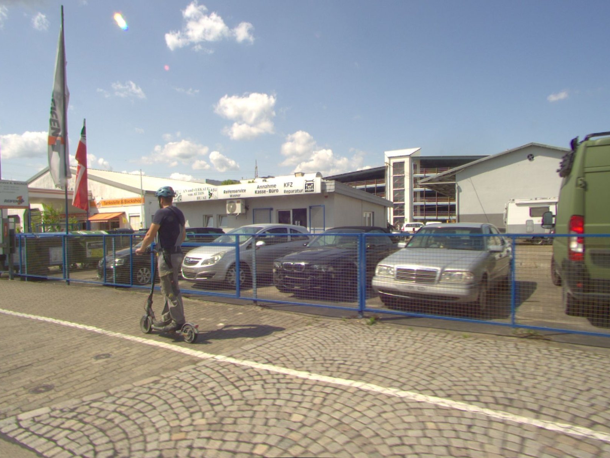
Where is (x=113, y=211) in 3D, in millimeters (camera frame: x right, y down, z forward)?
(-18156, -1611, 35098)

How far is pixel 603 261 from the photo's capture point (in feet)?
16.7

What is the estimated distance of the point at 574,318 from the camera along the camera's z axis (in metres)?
5.73

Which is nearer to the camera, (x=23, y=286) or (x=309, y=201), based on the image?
(x=23, y=286)

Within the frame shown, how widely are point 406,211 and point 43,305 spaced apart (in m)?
75.3

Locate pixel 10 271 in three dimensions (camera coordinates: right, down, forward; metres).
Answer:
(-8.93, 1.23, 11.09)

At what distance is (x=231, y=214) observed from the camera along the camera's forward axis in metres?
18.4

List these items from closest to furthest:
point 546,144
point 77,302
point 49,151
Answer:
point 77,302 → point 49,151 → point 546,144

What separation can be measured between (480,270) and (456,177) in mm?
28927

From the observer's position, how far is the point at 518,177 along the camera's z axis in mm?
29789

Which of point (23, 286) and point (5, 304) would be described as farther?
point (23, 286)

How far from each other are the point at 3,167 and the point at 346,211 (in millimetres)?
18643

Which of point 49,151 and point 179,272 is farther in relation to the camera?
point 49,151

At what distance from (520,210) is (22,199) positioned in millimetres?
25755

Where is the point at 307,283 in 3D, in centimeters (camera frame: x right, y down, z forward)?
(5, 101, 727)

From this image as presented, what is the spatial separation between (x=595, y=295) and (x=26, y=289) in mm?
11212

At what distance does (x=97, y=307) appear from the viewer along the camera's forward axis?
6.67 metres

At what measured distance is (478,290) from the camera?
5.59 meters

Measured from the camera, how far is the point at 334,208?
16.1m

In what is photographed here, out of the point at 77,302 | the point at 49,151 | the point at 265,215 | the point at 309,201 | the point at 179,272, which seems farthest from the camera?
the point at 265,215

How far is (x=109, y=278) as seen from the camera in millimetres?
8726

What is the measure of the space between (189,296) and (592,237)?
485cm

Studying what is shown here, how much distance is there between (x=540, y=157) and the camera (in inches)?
1145
